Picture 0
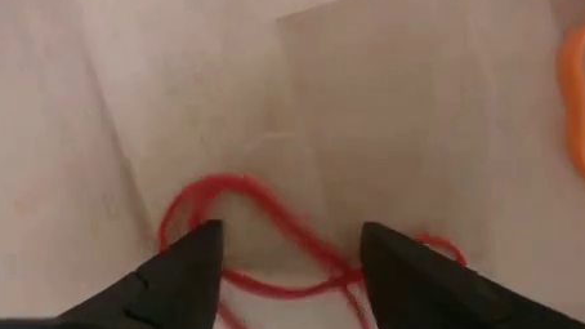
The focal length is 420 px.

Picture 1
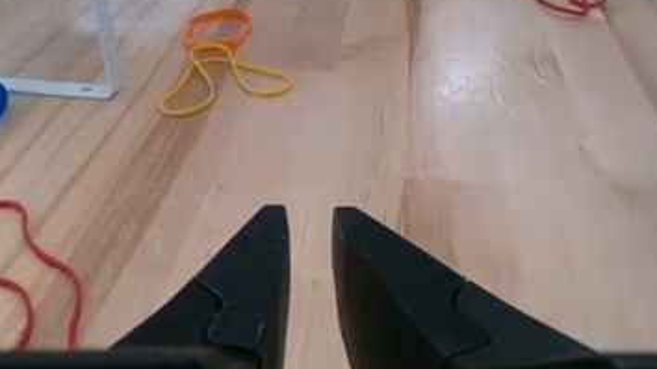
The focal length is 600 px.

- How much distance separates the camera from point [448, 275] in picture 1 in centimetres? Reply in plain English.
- About 8.0 centimetres.
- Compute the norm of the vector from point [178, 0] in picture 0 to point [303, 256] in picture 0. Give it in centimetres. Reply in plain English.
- I'd say 7.1 centimetres.
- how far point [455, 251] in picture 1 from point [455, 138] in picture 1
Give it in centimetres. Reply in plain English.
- 8.4 centimetres
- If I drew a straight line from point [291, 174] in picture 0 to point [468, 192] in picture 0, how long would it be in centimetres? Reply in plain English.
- My estimate is 4.7 centimetres.
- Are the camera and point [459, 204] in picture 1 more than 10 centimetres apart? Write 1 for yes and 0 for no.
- 1
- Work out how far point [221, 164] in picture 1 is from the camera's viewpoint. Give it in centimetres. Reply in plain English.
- 30.1 centimetres, roughly.
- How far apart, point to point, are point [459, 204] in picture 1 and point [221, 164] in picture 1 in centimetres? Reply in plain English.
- It's about 11.6 centimetres.
